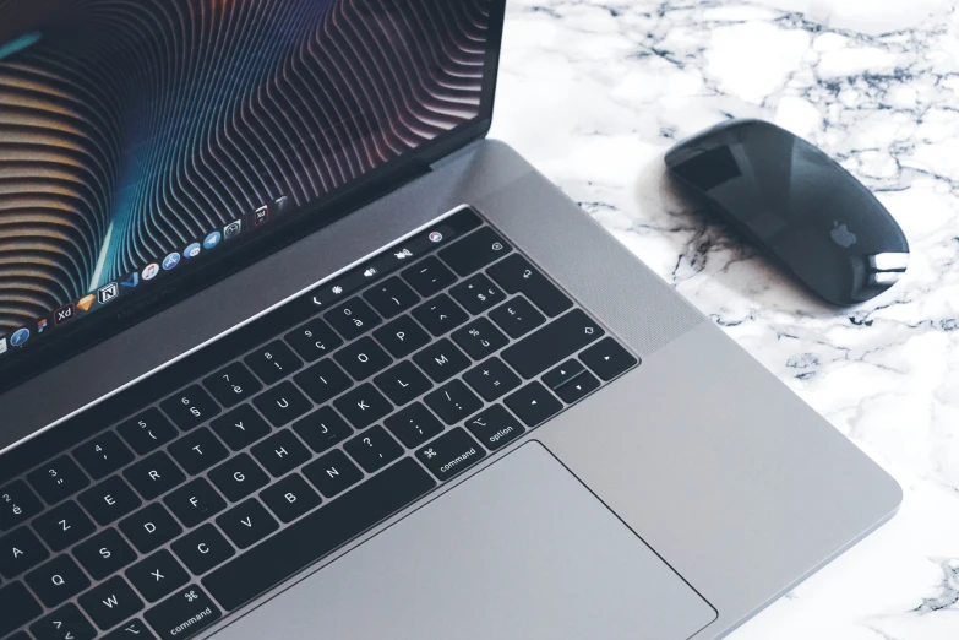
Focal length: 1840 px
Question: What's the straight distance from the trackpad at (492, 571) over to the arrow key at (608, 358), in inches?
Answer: Around 4.2 inches

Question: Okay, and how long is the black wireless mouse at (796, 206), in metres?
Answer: Around 0.107 metres

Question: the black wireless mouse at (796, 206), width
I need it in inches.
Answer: Around 1.9 inches

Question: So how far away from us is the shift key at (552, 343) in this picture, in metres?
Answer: Around 0.736 metres

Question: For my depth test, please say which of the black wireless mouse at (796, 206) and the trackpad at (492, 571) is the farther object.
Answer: The black wireless mouse

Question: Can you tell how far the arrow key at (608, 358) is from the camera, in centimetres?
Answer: Around 73.4 centimetres

